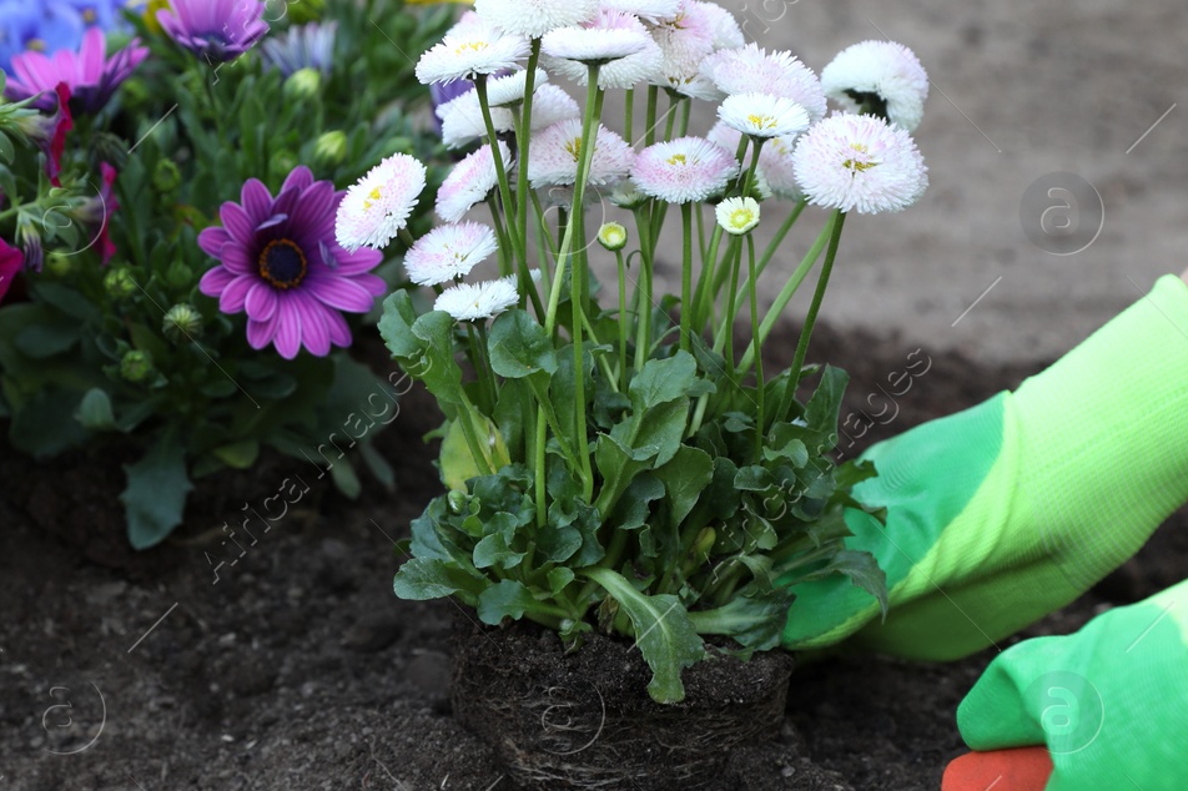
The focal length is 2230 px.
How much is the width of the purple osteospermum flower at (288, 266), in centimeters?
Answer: About 7.1 centimeters across.
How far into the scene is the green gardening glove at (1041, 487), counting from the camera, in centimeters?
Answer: The green gardening glove at (1041, 487) sits about 83.5 centimeters away.
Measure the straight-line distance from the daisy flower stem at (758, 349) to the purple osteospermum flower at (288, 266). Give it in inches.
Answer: approx 7.2 inches
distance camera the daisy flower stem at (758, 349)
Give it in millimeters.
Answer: Depth: 775 millimeters.
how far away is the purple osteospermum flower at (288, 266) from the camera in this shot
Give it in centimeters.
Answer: It's about 84.8 centimeters away.
